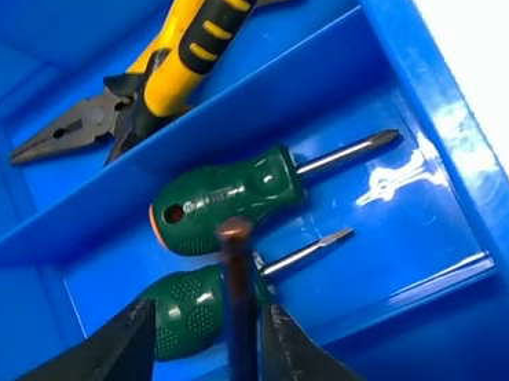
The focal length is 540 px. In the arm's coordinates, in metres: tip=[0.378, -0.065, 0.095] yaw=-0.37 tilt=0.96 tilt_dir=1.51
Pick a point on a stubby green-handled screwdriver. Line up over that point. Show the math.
Stubby green-handled screwdriver: at (252, 187)
Going straight down, the gripper lands at: (290, 297)
Gap right in the image ~ -0.006 m
Gap up in the image ~ 0.042 m
Image right, in the arm's axes = (cos(yaw), sin(yaw)) = (cos(-0.37), sin(-0.37)) = (0.932, -0.362)
Image up, in the arm's axes = (-sin(yaw), cos(yaw)) = (0.362, 0.932)
Move = gap right * image right + gap up * image up = -0.006 * (0.932, -0.362) + 0.042 * (0.362, 0.932) = (0.010, 0.041) m
Target = tip + move = (0.378, -0.065) + (0.010, 0.041) = (0.388, -0.024) m
Distance to move = sqrt(0.010**2 + 0.041**2) = 0.042 m
Lined up already (within 0.02 m)? 0.042 >= 0.02, so no
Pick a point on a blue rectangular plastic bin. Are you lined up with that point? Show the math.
Blue rectangular plastic bin: at (2, 290)
Going straight down, the gripper lands at: (290, 297)
Gap right in the image ~ -0.117 m
Gap up in the image ~ 0.002 m
Image right, in the arm's axes = (cos(yaw), sin(yaw)) = (cos(-0.37), sin(-0.37)) = (0.932, -0.362)
Image up, in the arm's axes = (-sin(yaw), cos(yaw)) = (0.362, 0.932)
Move = gap right * image right + gap up * image up = -0.117 * (0.932, -0.362) + 0.002 * (0.362, 0.932) = (-0.108, 0.044) m
Target = tip + move = (0.378, -0.065) + (-0.108, 0.044) = (0.270, -0.021) m
Distance to move = sqrt((-0.108)**2 + 0.044**2) = 0.117 m
Lined up (within 0.02 m)? 0.117 >= 0.02, so no
